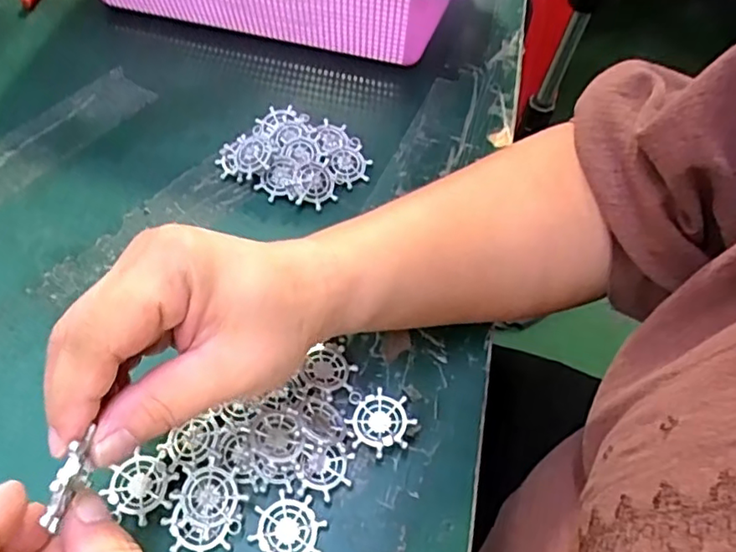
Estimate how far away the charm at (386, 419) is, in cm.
27.9
